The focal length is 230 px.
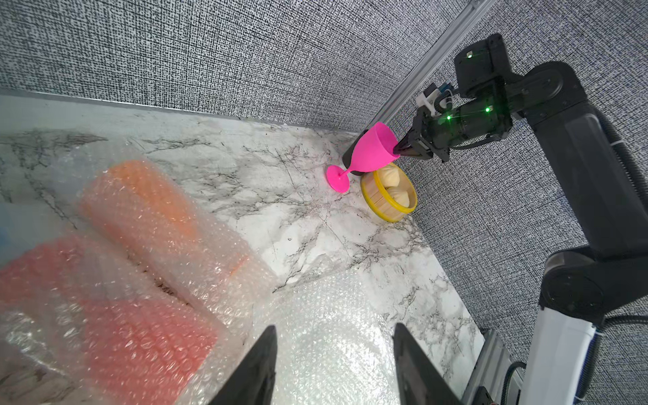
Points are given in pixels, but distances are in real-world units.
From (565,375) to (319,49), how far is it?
685mm

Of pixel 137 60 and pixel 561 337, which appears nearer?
pixel 561 337

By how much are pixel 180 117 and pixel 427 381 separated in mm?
506

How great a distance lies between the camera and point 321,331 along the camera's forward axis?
1.210 feet

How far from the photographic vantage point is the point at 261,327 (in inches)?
12.54

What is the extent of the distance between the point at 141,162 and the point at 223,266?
0.149 meters

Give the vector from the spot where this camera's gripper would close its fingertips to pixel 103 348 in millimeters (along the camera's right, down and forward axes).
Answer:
(-184, 57, 87)

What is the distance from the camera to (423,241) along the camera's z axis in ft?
2.224

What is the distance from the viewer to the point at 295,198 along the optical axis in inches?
18.74

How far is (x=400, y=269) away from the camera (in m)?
0.557

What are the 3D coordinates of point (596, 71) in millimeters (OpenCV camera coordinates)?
(548, -263, 467)

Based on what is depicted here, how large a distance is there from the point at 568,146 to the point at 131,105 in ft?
2.084

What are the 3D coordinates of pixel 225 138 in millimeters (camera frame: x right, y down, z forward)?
(-210, -126, 448)

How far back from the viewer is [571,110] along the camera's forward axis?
26.9 cm

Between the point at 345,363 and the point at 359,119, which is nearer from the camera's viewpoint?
the point at 345,363

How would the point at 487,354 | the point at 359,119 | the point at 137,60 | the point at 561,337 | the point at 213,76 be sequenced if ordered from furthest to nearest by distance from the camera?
the point at 359,119, the point at 487,354, the point at 213,76, the point at 137,60, the point at 561,337

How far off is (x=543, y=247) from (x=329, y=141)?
0.603m

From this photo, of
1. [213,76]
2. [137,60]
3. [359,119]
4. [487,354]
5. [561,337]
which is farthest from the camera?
[359,119]

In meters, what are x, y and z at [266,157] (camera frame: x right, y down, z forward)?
(-0.139, -0.100, 0.488)

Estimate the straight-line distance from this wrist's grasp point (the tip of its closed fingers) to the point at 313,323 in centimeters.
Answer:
30.2

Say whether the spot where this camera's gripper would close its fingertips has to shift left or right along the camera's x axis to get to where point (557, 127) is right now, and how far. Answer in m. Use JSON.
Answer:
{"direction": "right", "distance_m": 0.282}

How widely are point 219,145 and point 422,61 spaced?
637 millimetres

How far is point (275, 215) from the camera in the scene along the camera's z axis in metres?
0.426

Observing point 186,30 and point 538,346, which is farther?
point 186,30

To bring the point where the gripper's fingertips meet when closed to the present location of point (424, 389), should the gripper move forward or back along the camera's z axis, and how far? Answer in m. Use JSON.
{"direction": "back", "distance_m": 0.034}

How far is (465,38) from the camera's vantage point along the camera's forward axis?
0.619 meters
